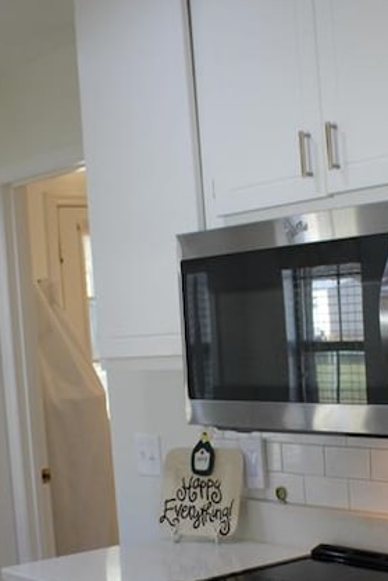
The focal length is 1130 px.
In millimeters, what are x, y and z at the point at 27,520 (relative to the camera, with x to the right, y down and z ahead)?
(-657, 904, 4391)

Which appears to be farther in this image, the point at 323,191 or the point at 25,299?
the point at 25,299

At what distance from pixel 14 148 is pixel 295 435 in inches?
75.7

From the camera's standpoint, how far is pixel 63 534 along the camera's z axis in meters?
4.68

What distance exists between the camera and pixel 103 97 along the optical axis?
295cm

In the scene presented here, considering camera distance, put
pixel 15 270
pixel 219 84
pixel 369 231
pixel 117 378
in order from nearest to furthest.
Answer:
pixel 369 231, pixel 219 84, pixel 117 378, pixel 15 270

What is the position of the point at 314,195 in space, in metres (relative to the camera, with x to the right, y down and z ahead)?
(0.25, -0.20, 2.38)

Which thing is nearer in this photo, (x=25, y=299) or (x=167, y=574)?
(x=167, y=574)

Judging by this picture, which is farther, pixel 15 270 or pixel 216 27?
pixel 15 270

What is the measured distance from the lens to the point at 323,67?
235 centimetres

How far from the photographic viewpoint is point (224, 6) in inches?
102

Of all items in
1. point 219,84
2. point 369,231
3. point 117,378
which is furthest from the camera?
point 117,378

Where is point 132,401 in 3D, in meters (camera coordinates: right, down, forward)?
(-0.19, 0.34, 3.43)

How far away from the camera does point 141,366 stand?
2.92 meters

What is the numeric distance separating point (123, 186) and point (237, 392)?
676 mm

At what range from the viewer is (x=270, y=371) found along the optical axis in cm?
244

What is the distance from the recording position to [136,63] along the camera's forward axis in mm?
2827

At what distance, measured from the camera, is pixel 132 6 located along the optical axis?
284 cm

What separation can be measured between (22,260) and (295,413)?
230cm

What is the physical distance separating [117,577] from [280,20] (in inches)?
52.4

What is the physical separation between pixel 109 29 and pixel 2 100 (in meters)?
1.55

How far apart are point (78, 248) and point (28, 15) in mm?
1787

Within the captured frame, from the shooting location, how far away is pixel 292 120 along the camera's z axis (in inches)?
95.4
